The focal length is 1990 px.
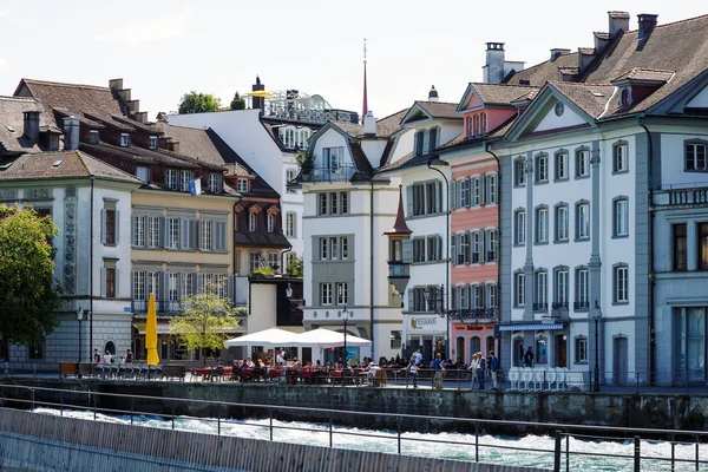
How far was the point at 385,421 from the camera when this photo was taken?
231 ft

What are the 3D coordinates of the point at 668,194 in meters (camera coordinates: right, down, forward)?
(11.21, -1.49, 70.94)

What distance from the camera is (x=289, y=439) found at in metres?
62.3

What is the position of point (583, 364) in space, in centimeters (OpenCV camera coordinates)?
(870, 485, 7538)

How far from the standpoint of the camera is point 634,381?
233 feet

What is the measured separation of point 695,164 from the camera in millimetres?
72625

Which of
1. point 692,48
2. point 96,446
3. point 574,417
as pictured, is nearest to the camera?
point 96,446

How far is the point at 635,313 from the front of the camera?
72.1m

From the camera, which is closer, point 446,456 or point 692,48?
point 446,456

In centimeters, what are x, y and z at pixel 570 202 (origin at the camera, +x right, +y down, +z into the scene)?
(841, -131, 7725)

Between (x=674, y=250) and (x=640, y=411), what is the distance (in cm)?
1101

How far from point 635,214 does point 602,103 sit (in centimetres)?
554

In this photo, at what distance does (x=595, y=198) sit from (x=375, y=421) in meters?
12.3

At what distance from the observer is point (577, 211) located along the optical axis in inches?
3024

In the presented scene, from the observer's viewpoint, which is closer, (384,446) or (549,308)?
(384,446)

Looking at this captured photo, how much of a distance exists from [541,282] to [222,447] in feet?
135

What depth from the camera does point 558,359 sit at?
77.8 meters

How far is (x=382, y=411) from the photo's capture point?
71.7 metres

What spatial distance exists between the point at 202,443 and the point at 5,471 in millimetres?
8783

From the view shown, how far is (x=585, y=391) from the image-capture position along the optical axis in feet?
214

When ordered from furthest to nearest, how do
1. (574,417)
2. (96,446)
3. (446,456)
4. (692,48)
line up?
1. (692,48)
2. (574,417)
3. (446,456)
4. (96,446)

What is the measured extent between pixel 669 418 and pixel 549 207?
65.8ft

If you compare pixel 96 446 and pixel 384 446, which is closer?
pixel 96 446
